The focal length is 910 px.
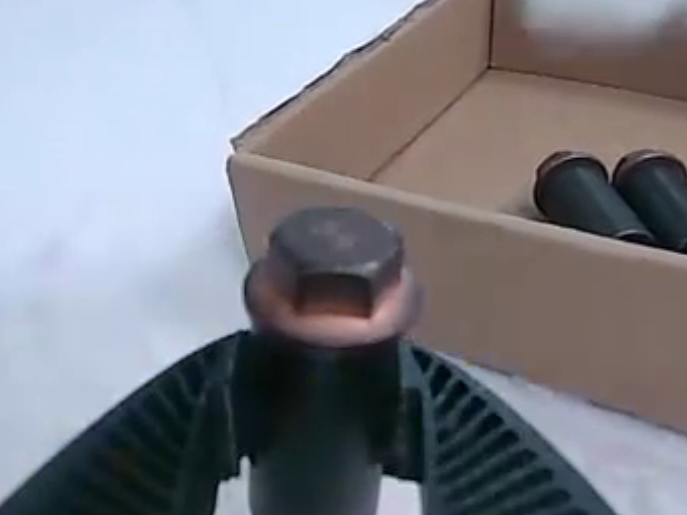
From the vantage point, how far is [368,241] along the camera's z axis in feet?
0.383

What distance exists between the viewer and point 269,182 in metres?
0.205

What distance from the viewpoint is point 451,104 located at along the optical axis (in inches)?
12.09

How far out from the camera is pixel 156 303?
23.9 cm

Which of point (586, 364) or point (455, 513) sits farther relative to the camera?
point (586, 364)

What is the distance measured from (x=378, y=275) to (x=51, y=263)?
170 millimetres

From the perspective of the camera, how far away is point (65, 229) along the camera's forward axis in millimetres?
274

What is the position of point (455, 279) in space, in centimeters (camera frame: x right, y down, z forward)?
(2.4, 0.5, 19.1)

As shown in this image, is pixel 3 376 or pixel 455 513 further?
pixel 3 376

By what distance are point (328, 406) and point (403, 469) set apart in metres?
0.015

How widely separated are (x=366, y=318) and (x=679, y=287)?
76 mm

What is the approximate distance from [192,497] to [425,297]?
0.105 metres

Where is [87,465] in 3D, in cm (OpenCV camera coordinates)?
(-2.8, 2.3, 10.2)

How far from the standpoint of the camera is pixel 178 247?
26.0cm

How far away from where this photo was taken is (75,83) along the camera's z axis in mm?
364

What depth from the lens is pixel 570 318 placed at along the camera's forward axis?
7.10 inches

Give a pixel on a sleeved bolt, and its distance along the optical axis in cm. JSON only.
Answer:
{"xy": [328, 271], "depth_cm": 11.0}

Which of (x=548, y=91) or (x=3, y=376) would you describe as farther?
(x=548, y=91)
